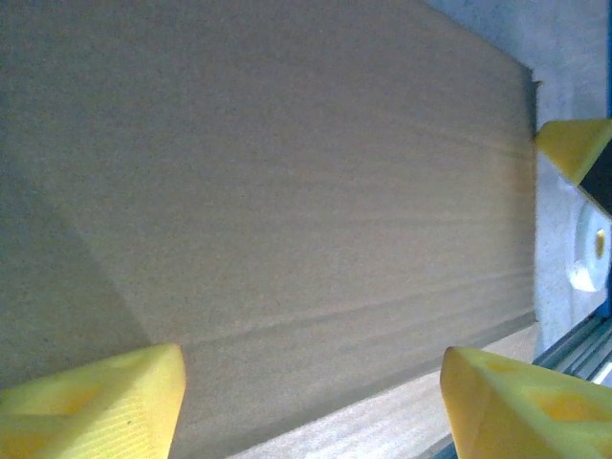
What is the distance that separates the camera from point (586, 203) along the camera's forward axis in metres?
0.47

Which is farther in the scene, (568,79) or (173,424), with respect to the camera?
(568,79)

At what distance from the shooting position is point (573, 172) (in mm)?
185

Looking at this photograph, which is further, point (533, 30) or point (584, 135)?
point (533, 30)

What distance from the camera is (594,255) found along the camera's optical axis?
0.48 metres

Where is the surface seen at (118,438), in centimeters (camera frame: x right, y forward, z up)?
(-3.3, 6.5, -3.7)

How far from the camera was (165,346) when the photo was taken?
8.7cm

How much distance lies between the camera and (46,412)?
0.07 meters

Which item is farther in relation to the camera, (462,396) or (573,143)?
(573,143)

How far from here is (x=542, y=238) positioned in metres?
0.39

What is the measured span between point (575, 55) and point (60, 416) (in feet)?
1.88

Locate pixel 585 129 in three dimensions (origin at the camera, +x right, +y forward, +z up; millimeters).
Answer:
(139, 184, 50)

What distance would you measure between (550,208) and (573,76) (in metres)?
0.17

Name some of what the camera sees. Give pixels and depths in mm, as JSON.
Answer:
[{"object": "white tape roll", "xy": [588, 251], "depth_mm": 461}]

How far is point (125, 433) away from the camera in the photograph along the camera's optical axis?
2.64 inches

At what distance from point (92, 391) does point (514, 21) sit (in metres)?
0.41

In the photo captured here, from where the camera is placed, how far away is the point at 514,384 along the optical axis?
0.07 metres

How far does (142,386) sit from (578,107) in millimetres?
554
